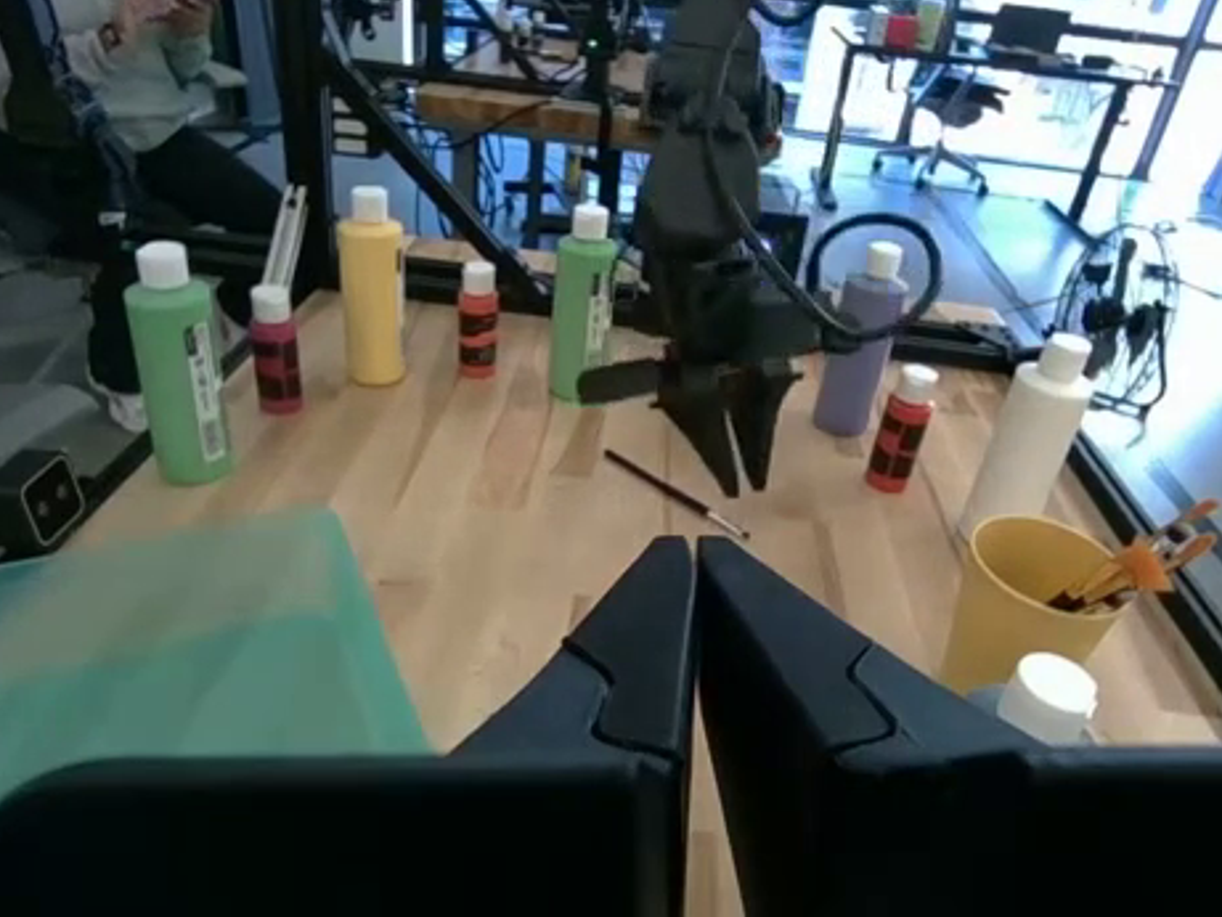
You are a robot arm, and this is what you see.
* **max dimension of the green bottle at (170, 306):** 164 mm
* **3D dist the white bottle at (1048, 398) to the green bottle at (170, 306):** 559 mm
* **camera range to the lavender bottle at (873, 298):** 680 mm
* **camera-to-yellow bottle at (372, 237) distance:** 664 mm
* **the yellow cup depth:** 477 mm
